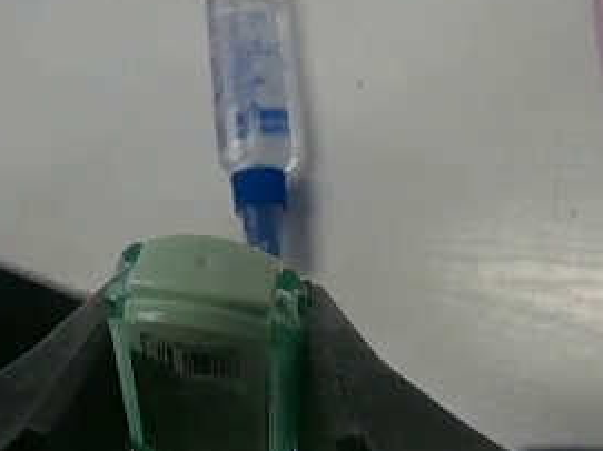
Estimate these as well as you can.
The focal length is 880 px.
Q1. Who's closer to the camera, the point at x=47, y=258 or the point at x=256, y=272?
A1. The point at x=256, y=272.

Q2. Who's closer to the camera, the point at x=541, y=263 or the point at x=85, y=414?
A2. The point at x=85, y=414.

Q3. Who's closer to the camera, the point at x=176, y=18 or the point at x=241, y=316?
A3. The point at x=241, y=316.

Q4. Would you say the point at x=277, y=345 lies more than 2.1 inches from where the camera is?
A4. Yes.

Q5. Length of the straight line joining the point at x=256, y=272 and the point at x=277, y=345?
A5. ~0.4 inches.

